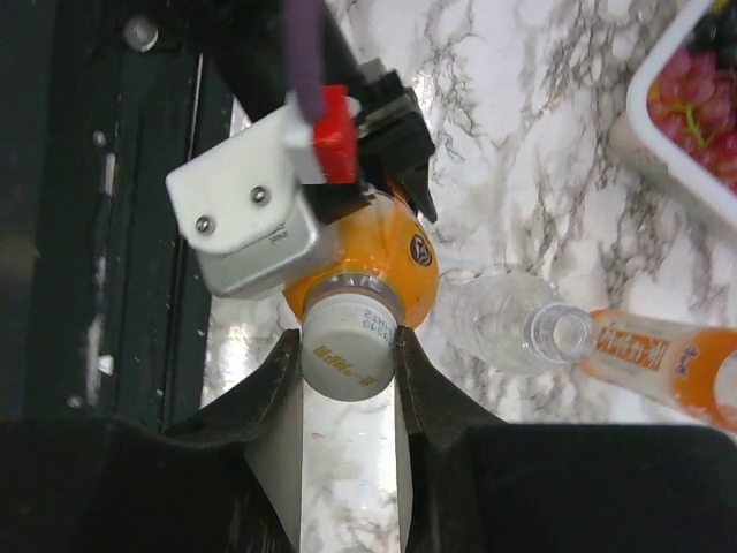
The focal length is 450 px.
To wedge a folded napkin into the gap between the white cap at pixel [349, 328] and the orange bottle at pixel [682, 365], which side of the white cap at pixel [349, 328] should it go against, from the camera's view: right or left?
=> right
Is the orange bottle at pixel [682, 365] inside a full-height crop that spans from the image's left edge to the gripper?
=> no
